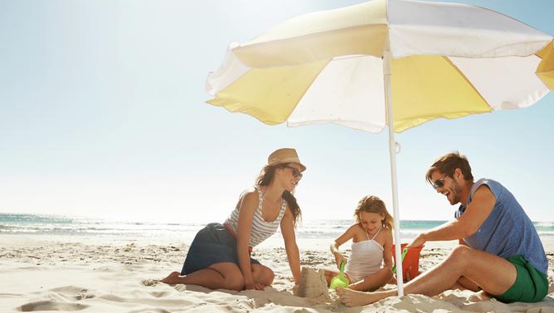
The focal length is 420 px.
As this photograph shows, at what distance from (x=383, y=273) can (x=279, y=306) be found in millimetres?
1614

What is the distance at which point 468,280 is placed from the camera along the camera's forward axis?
12.7 feet

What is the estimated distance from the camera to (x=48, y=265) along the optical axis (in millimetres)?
5879

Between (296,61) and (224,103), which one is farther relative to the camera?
(224,103)

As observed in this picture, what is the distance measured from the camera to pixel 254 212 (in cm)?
407

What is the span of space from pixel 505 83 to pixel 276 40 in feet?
8.19

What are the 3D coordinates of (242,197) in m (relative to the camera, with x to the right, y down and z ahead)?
(-0.34, 0.40, 4.09)

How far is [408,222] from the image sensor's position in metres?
45.2

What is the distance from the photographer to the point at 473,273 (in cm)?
318

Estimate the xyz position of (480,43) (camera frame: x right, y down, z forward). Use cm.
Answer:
(121, -67, 248)

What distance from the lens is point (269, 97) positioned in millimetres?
4198

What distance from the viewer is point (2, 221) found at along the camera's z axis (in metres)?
29.0

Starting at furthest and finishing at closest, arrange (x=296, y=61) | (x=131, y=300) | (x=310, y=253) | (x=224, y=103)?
(x=310, y=253), (x=224, y=103), (x=131, y=300), (x=296, y=61)

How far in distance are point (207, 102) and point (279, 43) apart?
4.27ft

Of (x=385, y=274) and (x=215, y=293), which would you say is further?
(x=385, y=274)

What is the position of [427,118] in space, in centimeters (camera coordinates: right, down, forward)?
(161, -40, 445)

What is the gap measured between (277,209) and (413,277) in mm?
1624

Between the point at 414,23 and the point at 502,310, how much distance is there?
6.71 feet

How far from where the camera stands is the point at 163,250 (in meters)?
10.1

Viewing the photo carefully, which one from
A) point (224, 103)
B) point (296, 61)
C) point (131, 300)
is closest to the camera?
point (296, 61)

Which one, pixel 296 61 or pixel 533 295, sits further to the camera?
pixel 533 295

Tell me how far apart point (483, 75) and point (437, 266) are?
6.30ft

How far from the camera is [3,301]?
3211 mm
